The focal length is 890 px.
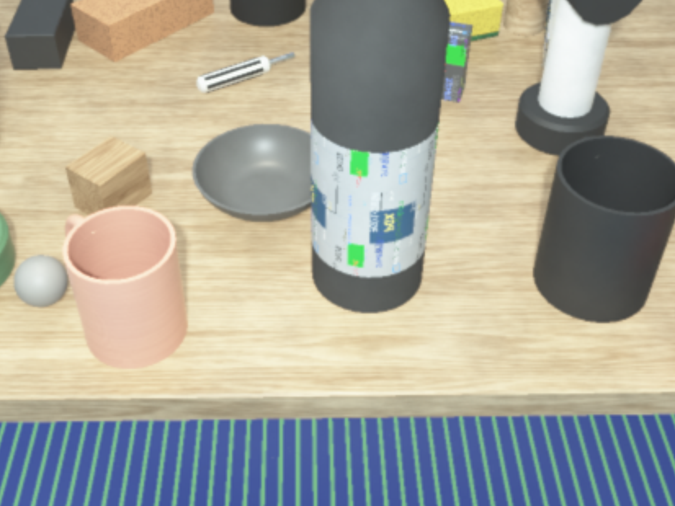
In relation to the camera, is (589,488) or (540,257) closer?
(540,257)

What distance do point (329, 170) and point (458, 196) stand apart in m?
0.212

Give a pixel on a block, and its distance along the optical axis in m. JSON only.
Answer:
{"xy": [41, 30], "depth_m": 0.893}

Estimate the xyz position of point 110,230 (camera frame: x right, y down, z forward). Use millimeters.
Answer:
(-164, -16, 642)

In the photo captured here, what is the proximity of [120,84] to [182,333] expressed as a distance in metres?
0.352

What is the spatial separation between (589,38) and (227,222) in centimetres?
34.1

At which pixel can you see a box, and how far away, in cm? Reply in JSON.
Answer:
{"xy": [143, 8], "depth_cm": 91.9}

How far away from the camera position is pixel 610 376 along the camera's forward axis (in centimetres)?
64.6

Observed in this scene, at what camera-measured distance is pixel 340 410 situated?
2.113 feet

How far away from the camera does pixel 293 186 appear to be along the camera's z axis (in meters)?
0.782

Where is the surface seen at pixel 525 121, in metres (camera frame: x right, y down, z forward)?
(0.172, -0.120, 0.819)

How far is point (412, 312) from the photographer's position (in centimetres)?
68.5

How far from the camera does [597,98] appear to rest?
0.829 metres

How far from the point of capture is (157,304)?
0.610 metres

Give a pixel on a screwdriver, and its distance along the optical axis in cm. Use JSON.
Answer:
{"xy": [237, 72], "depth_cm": 89.0}

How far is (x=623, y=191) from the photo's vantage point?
2.278ft

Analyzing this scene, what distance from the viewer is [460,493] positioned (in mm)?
1322

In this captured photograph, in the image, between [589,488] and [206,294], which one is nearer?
[206,294]

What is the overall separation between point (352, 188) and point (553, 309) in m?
0.198
